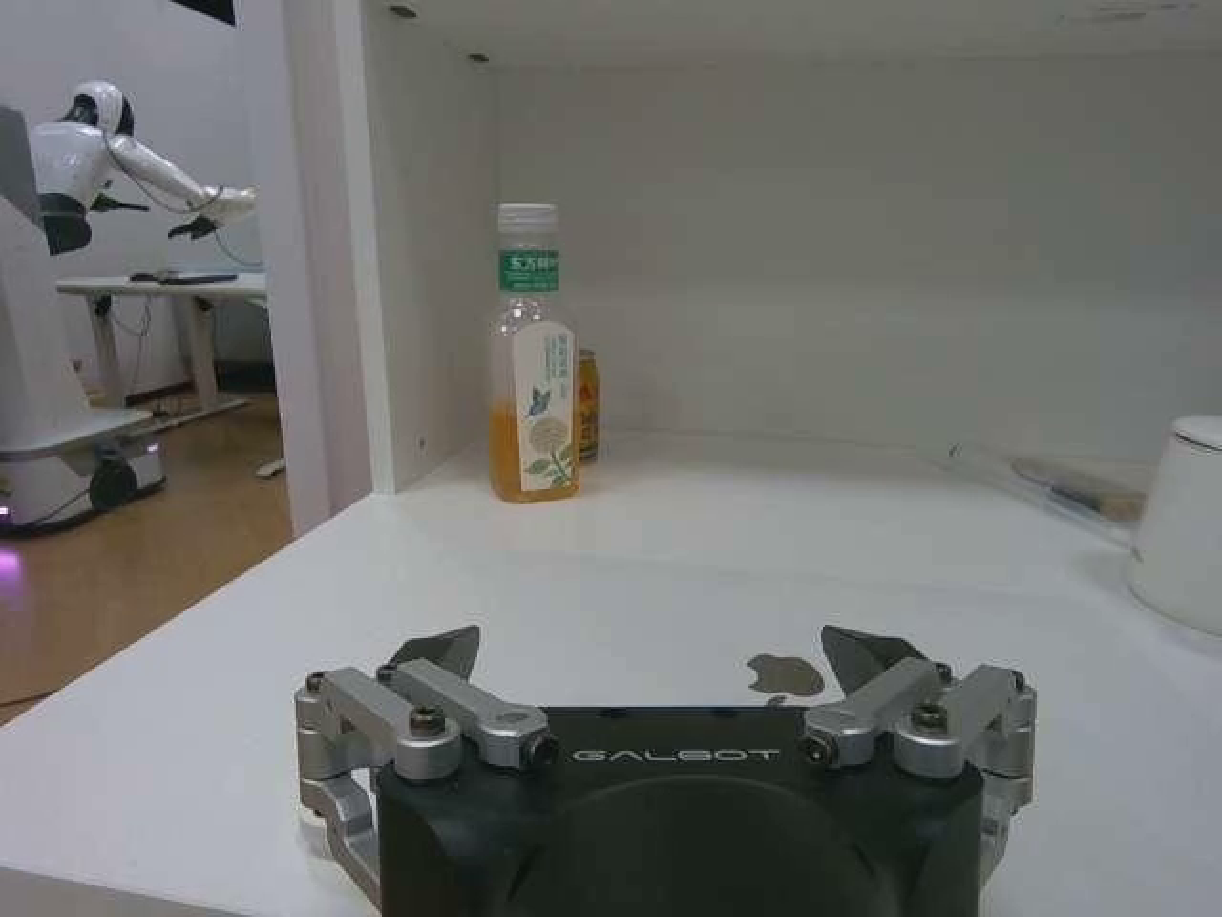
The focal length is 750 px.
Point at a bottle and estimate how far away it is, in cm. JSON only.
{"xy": [531, 415], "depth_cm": 51.8}
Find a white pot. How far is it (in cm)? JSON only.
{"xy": [1177, 545], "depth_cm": 38.0}
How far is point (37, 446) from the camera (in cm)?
230.2
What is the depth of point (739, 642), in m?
0.345
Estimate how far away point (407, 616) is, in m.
0.377
